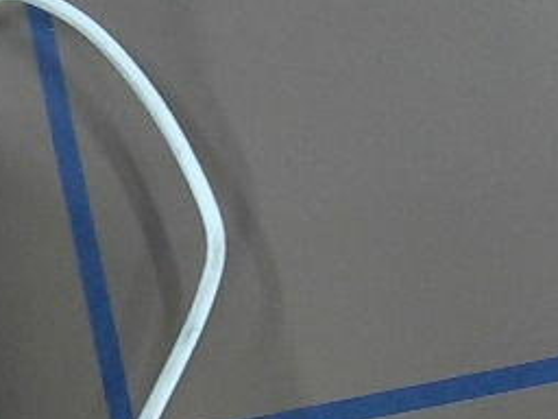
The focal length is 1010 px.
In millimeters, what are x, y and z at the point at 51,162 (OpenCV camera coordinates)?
(-97, -20, 425)

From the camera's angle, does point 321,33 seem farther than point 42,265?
Yes

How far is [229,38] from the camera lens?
44.3 cm

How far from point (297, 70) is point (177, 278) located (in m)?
0.10

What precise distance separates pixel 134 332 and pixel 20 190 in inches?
3.04

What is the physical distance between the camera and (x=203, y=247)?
42.3cm

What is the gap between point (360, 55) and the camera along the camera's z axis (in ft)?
1.47

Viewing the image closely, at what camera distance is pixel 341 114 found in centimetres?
44.1

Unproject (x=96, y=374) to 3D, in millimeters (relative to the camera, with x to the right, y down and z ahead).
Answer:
(-75, 68, 409)

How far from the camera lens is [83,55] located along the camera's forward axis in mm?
436

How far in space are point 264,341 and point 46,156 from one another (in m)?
0.12

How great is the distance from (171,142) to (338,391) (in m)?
0.12

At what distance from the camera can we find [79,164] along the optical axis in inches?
16.77

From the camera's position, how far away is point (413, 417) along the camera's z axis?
1.372ft

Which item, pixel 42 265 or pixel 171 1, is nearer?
pixel 42 265

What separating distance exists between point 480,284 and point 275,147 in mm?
103

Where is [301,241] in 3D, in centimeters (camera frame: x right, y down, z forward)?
(0.9, 1.3, 42.9)

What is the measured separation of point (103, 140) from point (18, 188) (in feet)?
0.14

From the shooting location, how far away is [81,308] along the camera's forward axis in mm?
414

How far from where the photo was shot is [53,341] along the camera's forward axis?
41.0cm
